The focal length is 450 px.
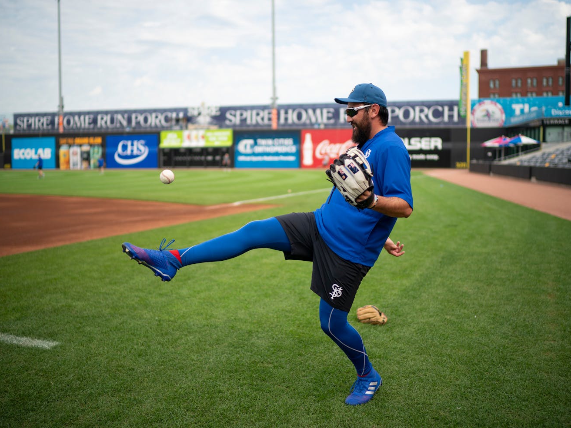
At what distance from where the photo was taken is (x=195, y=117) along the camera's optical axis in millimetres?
49394

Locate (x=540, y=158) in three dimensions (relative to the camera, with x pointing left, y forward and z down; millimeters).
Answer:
(-18206, 32112, -3947)

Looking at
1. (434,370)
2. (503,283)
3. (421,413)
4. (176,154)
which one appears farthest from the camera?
(176,154)

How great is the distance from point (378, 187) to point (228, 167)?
4511 cm

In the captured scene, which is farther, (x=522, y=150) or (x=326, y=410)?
(x=522, y=150)

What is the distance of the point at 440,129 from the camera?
1682 inches

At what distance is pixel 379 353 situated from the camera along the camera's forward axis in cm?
396

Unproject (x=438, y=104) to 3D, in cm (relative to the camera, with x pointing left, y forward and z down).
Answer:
(-1505, 4416, -1074)

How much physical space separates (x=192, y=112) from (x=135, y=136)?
6833mm

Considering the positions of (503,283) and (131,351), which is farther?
(503,283)

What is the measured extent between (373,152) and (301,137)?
44116 mm

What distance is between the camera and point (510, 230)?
400 inches

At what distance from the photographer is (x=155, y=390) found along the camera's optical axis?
10.7 feet

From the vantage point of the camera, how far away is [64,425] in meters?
2.86

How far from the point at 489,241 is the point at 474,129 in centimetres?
3702

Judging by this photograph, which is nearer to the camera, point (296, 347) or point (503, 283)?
point (296, 347)

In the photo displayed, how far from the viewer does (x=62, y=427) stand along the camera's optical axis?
2.84 meters

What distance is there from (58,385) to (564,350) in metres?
4.21

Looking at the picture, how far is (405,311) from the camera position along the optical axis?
5.01m

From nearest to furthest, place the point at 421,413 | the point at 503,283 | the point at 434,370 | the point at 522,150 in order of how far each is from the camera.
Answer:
1. the point at 421,413
2. the point at 434,370
3. the point at 503,283
4. the point at 522,150

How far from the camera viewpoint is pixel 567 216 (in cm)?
1218

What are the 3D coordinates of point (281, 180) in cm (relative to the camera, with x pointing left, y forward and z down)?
(28, 2881, -218)

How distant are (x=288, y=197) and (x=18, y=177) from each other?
25.6 metres
